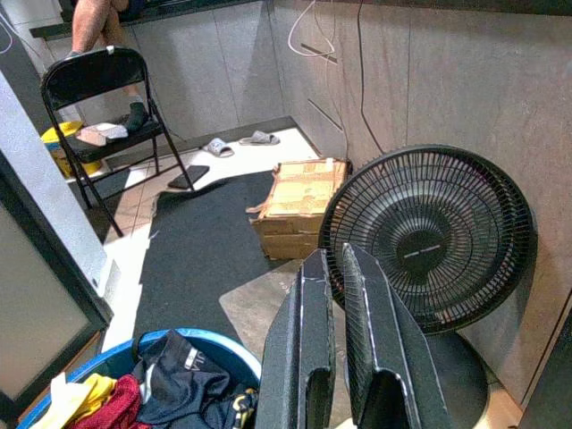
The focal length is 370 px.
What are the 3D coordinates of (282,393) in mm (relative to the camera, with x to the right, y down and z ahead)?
(-1, 32, 67)

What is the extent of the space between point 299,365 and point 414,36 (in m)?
0.839

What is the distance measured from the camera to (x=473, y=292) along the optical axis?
0.623m

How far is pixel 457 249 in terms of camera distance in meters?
0.604

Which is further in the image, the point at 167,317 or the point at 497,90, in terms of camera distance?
the point at 167,317

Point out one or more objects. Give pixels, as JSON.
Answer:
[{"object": "folding chair", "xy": [99, 99]}]

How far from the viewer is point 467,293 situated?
62.5 centimetres

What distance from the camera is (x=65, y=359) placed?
1071 millimetres

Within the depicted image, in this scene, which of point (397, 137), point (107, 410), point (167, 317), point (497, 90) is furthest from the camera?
point (167, 317)

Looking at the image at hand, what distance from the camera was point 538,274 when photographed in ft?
1.982

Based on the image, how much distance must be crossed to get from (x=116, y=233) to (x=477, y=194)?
147.3 centimetres

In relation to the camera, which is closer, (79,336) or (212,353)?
(212,353)

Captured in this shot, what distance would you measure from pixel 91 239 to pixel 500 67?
1230mm

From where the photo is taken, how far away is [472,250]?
60.0 centimetres

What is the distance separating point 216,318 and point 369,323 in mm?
1141

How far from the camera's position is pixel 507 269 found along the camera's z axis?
59.9 cm

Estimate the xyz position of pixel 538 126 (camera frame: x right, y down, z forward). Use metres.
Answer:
(0.348, -0.124, 0.520)

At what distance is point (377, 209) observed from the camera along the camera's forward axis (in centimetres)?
59.7
